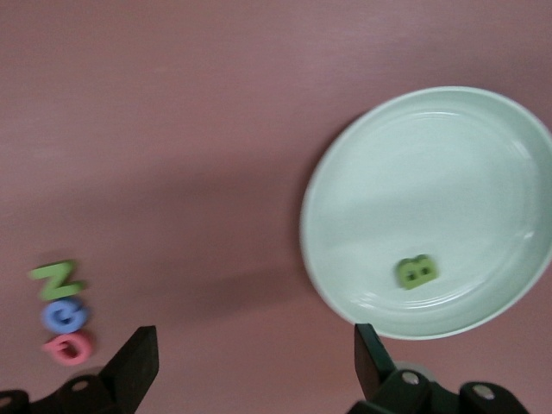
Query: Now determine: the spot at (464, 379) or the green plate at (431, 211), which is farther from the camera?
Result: The spot at (464, 379).
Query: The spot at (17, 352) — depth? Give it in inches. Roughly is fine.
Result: ~12 in.
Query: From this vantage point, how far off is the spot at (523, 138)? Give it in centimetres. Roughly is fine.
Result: ~24 cm.
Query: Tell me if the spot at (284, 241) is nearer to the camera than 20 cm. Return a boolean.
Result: False
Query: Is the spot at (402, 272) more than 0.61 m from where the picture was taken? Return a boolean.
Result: False
